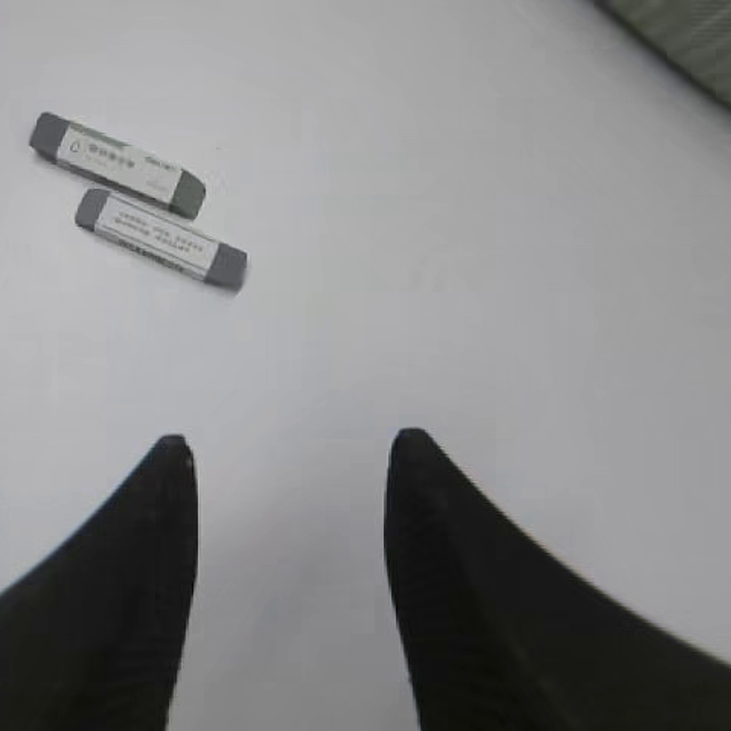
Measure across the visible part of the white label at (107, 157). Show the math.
Real size: about 4.3 cm
Edge pixels: (63, 140), (176, 186)
Apparent size = sqrt((176 - 63)^2 + (186 - 140)^2) = 122 px
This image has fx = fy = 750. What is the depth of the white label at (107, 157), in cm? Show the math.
Distance from the camera = focal length * real size / apparent size = 750 * 4.3 / 122 = 26.4 cm
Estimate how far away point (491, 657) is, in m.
0.07
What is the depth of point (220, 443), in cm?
27.9
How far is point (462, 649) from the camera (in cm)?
8.0
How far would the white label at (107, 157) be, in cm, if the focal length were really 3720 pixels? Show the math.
Distance from the camera = focal length * real size / apparent size = 3720 * 4.3 / 122 = 131.1 cm
